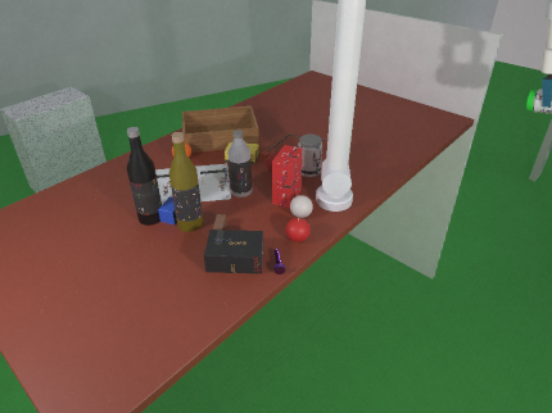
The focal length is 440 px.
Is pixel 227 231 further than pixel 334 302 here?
No

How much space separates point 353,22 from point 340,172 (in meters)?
0.42

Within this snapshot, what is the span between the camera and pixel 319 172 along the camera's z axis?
149.4cm

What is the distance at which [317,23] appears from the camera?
2.10 m

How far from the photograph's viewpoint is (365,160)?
5.166 feet

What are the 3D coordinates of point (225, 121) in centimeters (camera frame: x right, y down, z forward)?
(-20.9, -35.0, 177.9)

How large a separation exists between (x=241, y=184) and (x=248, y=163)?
0.07 m

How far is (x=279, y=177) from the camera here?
4.293 ft

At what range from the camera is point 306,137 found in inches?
57.02

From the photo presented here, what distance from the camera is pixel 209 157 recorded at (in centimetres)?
160.0

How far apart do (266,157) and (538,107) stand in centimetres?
82.1

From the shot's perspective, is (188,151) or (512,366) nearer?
(188,151)

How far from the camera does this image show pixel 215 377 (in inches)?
77.14

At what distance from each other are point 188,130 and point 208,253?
0.78 metres

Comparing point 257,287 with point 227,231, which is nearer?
point 257,287

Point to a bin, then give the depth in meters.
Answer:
(218,123), 1.781 meters

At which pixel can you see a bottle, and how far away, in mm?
(143, 181), 1205 mm

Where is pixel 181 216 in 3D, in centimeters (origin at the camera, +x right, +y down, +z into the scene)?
(-26.8, 2.6, 124.4)

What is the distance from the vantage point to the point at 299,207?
1284mm
